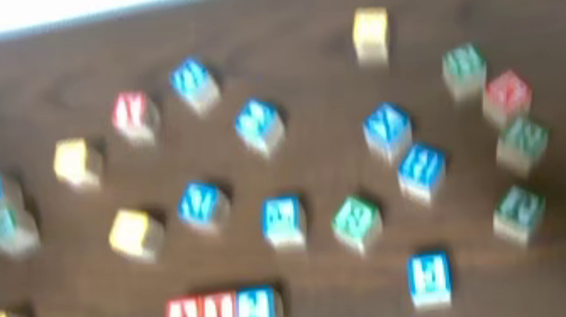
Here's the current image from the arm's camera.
Side to side, the width of the cube at (519, 211) is about 3.3 cm.
The cube at (519, 211) has a depth from the camera of 42.6 cm.
